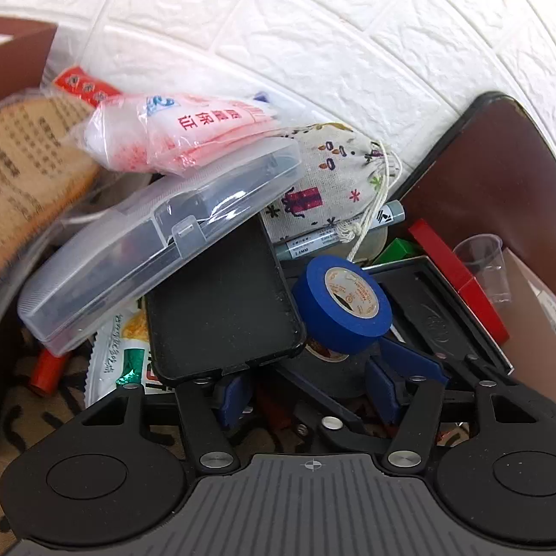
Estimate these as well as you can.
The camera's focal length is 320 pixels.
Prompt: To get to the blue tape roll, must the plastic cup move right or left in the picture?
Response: left

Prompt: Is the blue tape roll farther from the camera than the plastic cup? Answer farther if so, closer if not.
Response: closer

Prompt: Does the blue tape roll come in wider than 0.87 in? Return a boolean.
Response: true

